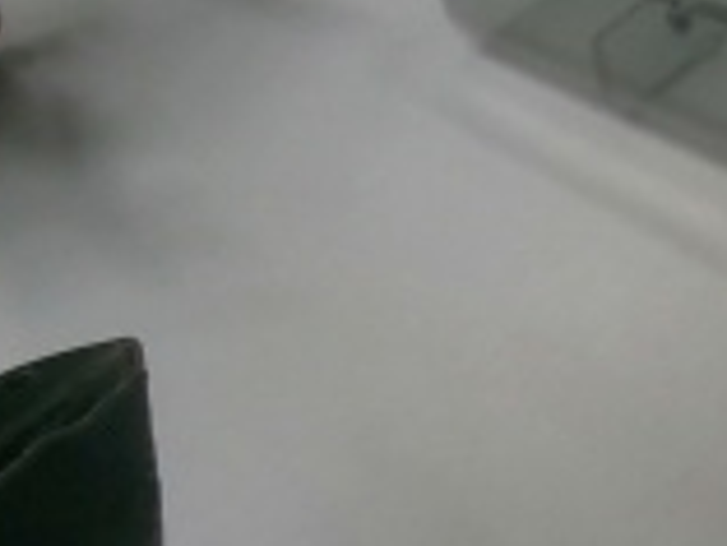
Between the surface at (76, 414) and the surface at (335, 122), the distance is 21.3 cm.
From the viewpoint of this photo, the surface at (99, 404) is 8.1 cm away.
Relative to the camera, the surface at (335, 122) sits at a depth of 28.5 cm.
